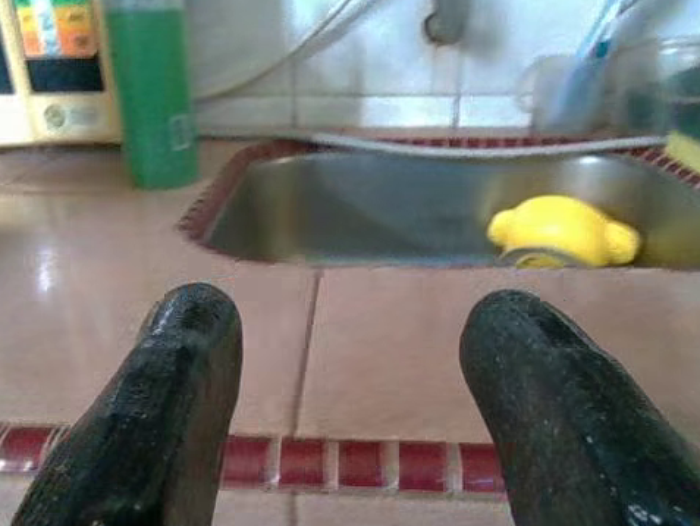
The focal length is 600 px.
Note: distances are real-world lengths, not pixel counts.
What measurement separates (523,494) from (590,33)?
625 mm

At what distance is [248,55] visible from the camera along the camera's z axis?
67.0 cm

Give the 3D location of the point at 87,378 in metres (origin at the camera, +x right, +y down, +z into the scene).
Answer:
(-0.107, 0.047, 0.233)

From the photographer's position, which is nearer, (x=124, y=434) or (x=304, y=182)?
(x=124, y=434)

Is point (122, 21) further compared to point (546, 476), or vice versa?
point (122, 21)

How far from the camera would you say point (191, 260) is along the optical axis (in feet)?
1.11

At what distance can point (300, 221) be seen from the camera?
2.089 ft

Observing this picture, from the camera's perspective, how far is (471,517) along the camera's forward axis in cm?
19.1

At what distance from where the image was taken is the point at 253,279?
1.035 feet

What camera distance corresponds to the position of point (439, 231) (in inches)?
26.02

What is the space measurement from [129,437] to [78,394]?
18.4 centimetres

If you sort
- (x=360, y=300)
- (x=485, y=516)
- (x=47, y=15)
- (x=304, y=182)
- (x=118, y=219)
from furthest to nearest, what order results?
(x=304, y=182) > (x=47, y=15) > (x=118, y=219) > (x=360, y=300) > (x=485, y=516)

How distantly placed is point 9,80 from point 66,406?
41.6cm

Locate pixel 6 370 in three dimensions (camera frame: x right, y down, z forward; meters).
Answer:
(-0.143, 0.045, 0.236)

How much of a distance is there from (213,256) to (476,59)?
454 mm

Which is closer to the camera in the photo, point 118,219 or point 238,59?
point 118,219

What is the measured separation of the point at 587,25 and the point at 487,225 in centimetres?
23.9

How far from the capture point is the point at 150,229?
38.7 cm

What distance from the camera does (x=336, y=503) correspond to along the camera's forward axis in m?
0.19

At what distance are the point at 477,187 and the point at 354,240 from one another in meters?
0.14

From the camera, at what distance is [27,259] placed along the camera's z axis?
0.34 m

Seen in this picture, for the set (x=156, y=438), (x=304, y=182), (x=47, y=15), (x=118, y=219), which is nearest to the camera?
(x=156, y=438)

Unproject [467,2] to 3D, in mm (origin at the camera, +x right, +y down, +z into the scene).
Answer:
(125, -279, 650)
